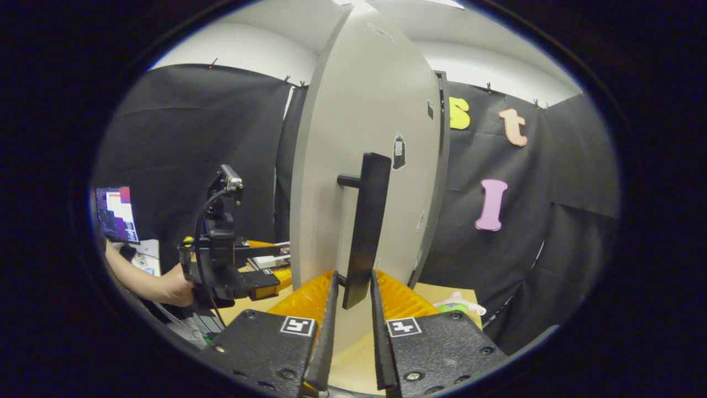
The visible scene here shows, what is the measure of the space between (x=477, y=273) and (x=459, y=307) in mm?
410

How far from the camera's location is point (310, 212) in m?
0.114

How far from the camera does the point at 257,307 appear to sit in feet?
1.438

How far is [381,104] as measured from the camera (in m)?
0.151

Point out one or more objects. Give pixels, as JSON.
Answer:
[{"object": "lit screen", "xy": [114, 212]}]

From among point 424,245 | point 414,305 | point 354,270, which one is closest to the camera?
point 414,305

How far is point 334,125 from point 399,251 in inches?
9.53

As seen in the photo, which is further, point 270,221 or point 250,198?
point 270,221

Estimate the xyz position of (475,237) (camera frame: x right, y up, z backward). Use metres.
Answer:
(0.600, -0.194, -0.726)

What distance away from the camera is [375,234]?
0.403 ft

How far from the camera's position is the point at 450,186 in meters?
0.785

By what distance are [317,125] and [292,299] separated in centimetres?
12.3

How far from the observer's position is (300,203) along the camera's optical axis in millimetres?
107

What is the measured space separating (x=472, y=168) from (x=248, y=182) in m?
1.183

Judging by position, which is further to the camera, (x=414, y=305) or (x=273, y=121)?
(x=273, y=121)

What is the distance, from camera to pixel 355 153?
0.136 metres

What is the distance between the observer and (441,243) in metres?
0.807

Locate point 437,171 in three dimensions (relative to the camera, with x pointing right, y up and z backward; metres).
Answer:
(0.183, 0.080, -0.363)
